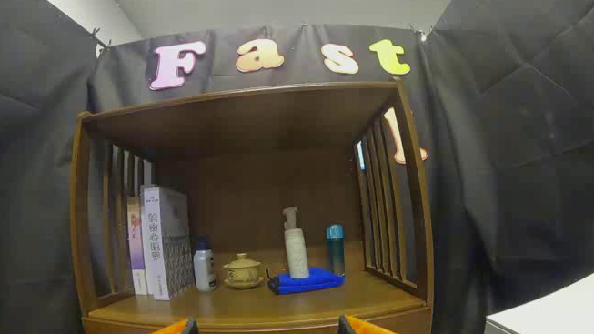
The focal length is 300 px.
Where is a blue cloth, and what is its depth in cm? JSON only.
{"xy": [319, 279], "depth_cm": 55.8}
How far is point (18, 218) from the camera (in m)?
0.748
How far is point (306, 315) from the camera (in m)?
0.399
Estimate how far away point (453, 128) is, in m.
1.106
